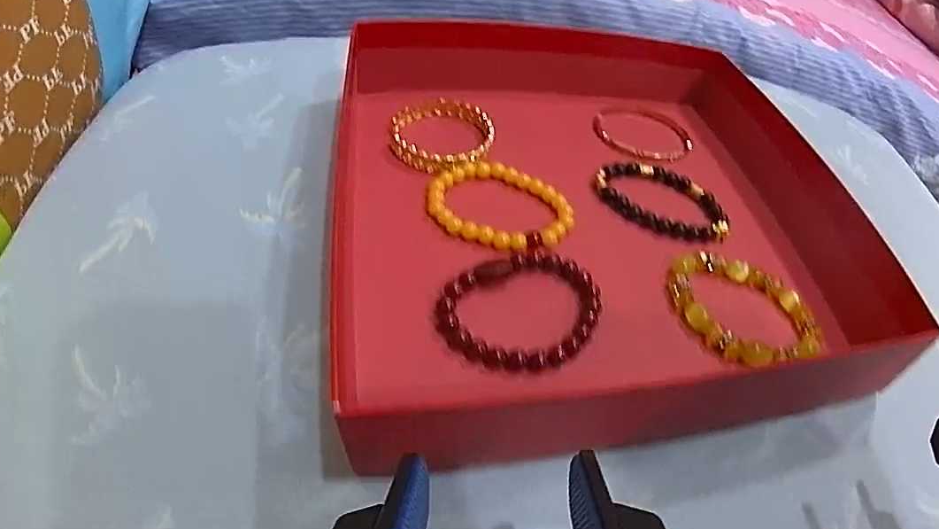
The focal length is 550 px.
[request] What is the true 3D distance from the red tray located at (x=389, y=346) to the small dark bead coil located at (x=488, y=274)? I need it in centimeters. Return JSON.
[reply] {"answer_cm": 5.1}
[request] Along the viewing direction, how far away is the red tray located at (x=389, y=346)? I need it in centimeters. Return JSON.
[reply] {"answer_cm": 20.2}
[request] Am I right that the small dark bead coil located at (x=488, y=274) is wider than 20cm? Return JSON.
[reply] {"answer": false}
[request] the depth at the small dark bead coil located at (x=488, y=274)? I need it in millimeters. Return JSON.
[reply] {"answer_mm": 223}
